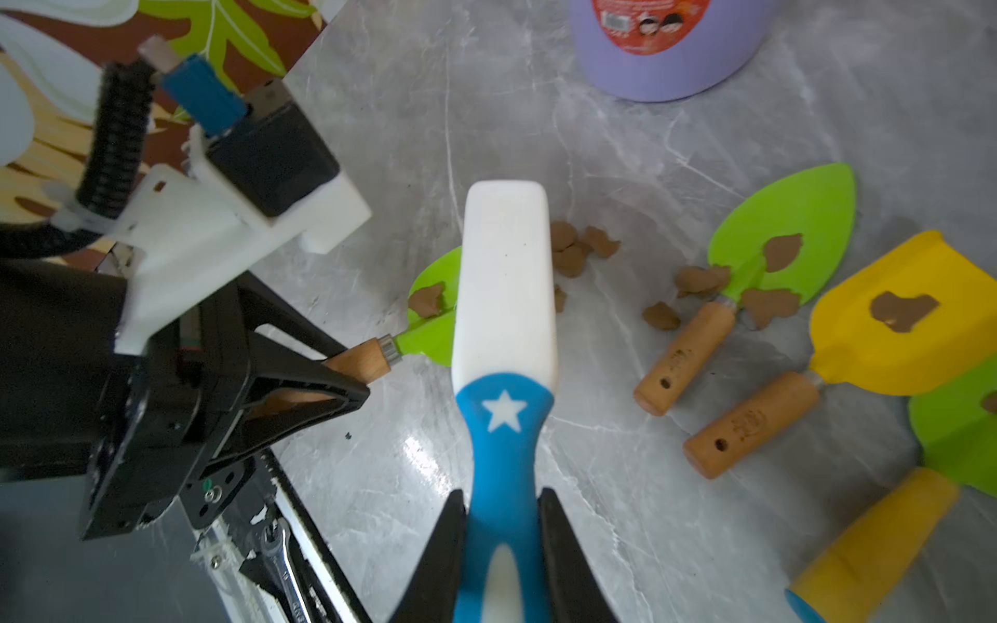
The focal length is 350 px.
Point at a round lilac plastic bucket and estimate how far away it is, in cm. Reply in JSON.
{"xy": [711, 33], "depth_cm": 23.8}
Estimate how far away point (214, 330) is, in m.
0.133
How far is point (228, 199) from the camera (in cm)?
10.9
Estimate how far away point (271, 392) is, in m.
0.146
